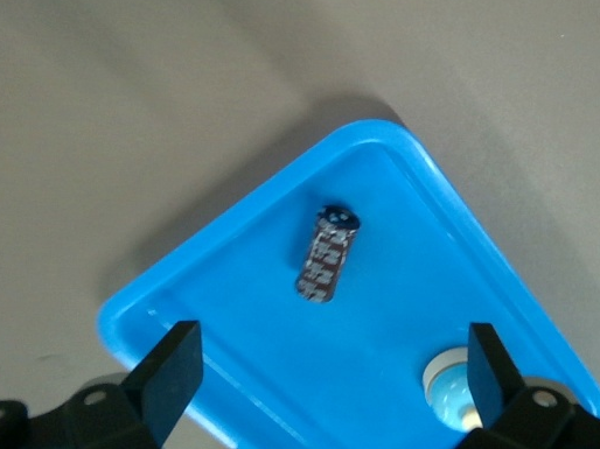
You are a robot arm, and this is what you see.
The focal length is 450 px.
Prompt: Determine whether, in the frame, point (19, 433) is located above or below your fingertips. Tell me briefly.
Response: In the frame, point (19, 433) is below the fingertips.

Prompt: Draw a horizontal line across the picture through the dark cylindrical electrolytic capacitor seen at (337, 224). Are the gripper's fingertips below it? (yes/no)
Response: Yes.

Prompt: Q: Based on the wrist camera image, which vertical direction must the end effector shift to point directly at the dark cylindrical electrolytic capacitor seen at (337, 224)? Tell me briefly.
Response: Nudge it up.

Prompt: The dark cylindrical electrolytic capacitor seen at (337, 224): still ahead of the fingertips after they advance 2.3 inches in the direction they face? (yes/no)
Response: Yes

